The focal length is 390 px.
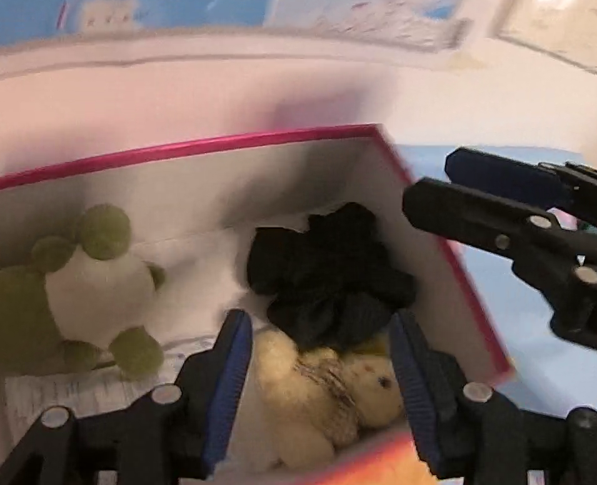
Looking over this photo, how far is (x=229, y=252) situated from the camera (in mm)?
277

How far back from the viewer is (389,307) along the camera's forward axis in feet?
0.754

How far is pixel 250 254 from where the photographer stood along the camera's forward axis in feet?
0.866

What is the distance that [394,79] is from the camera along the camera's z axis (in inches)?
11.10

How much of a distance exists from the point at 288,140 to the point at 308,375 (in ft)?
0.470

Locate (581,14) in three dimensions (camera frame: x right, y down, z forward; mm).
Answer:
(274, -221, 247)

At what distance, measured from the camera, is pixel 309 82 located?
0.263 m

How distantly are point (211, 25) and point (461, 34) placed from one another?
195 mm

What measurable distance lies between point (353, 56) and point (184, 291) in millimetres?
204

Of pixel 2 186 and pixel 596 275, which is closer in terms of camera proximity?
pixel 596 275

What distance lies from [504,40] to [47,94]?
14.20 inches

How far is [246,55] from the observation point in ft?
0.749

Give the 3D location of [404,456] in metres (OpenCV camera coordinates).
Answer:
(0.056, 0.118, 0.182)

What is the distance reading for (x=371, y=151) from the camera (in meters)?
0.267

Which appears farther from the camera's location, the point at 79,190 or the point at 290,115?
the point at 290,115

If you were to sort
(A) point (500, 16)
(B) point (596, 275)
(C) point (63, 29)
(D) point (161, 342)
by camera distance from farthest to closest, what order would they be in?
(A) point (500, 16) → (D) point (161, 342) → (C) point (63, 29) → (B) point (596, 275)

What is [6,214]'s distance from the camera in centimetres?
18.5

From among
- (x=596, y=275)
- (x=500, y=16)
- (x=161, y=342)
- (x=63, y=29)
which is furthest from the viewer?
(x=500, y=16)

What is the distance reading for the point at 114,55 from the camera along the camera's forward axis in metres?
0.194

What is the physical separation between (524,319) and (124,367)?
1.116 ft

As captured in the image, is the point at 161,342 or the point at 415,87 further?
the point at 415,87

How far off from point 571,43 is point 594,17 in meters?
0.043

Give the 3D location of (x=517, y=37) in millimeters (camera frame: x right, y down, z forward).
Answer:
(193, -182, 266)
